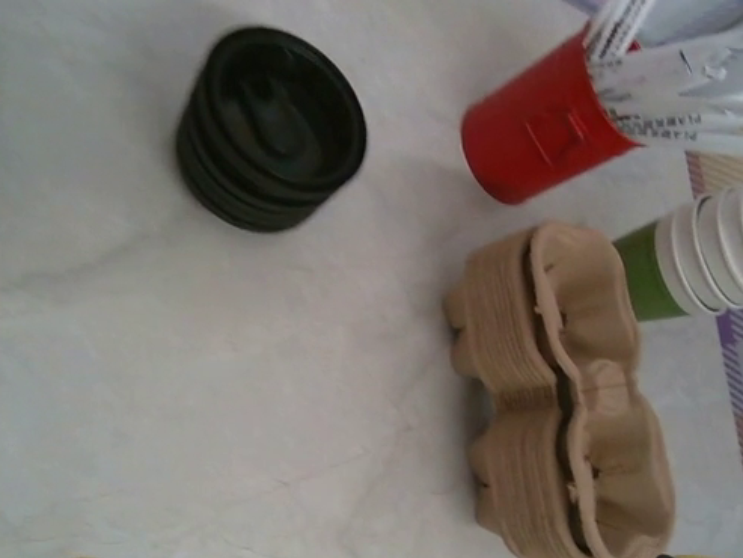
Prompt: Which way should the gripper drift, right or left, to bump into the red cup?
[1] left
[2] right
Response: 2

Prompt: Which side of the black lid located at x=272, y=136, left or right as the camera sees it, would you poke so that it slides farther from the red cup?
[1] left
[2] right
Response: 2

